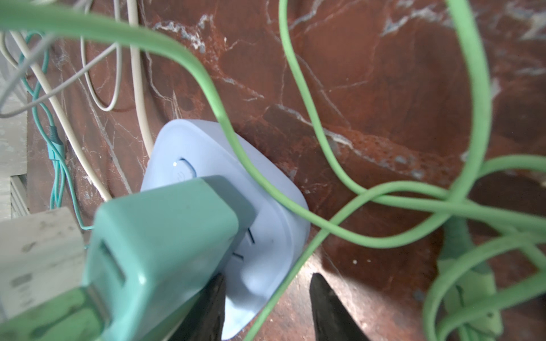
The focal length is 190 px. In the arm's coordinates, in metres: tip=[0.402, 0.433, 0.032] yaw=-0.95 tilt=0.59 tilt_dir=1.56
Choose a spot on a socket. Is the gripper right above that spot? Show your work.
Socket: pixel (259, 241)
Going straight down, the gripper lands at: (263, 281)
Error right in the picture ≈ 0.002 m
Error up in the picture ≈ 0.024 m
Picture right, in the arm's axes = (cos(yaw), sin(yaw)) = (cos(-0.95), sin(-0.95)) = (0.582, -0.813)
Picture up, in the arm's axes = (-sin(yaw), cos(yaw)) = (0.813, 0.582)
Move = error right * picture right + error up * picture up = 0.002 * (0.582, -0.813) + 0.024 * (0.813, 0.582) = (0.021, 0.012) m
New position = tip + move = (0.402, 0.433) + (0.021, 0.012) = (0.423, 0.445) m
Length of the move = sqrt(0.021^2 + 0.012^2) = 0.024 m
Lined up (within 0.02 m)? 0.024 >= 0.02, so no
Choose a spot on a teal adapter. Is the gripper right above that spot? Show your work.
Teal adapter: pixel (165, 253)
Going straight down, the gripper lands at: (263, 281)
Error right in the picture ≈ -0.001 m
Error up in the picture ≈ 0.039 m
Picture right, in the arm's axes = (cos(yaw), sin(yaw)) = (cos(-0.95), sin(-0.95)) = (0.582, -0.813)
Picture up, in the arm's axes = (-sin(yaw), cos(yaw)) = (0.813, 0.582)
Move = error right * picture right + error up * picture up = -0.001 * (0.582, -0.813) + 0.039 * (0.813, 0.582) = (0.031, 0.024) m
New position = tip + move = (0.402, 0.433) + (0.031, 0.024) = (0.433, 0.457) m
Length of the move = sqrt(0.031^2 + 0.024^2) = 0.039 m
Lined up (within 0.02 m)? 0.039 >= 0.02, so no
